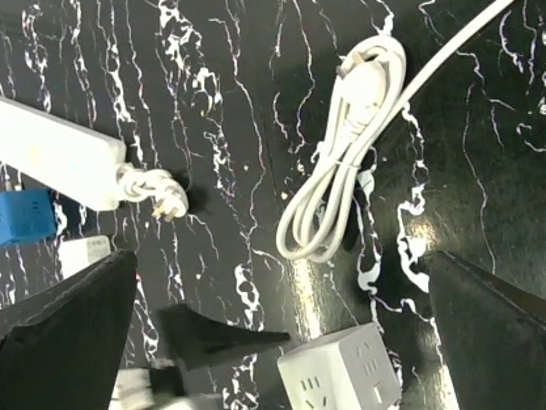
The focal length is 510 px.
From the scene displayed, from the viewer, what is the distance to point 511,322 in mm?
94

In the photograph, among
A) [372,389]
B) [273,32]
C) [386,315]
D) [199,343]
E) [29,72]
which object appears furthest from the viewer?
[29,72]

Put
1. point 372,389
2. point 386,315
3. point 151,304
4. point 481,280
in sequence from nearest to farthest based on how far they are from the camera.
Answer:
point 481,280, point 372,389, point 386,315, point 151,304

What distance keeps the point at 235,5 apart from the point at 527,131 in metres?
0.276

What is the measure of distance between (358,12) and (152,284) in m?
0.351

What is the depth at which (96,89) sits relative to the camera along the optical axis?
1.962 feet

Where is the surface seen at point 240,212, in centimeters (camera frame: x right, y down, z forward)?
(-3.0, 0.7, 47.6)

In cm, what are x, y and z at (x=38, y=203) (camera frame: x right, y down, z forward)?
(-29.9, -0.2, 66.0)

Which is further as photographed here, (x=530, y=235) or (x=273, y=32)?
(x=273, y=32)

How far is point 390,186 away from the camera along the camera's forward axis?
0.382 metres

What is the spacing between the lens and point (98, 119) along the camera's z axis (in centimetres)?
59.9

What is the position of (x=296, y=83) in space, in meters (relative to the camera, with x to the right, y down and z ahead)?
(0.020, -0.102, 0.426)

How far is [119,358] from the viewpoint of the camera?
5.35 inches

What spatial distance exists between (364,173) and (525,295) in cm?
29.4

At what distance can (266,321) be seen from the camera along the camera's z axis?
46.7 centimetres

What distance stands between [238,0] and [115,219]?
28.4cm

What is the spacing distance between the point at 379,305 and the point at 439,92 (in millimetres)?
166

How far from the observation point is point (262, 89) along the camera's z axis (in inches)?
17.66

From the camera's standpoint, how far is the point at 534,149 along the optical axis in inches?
12.55

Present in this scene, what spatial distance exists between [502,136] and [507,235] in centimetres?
6.5

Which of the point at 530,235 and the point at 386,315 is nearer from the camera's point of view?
the point at 530,235

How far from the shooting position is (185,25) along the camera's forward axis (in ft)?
1.646

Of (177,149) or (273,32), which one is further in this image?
(177,149)
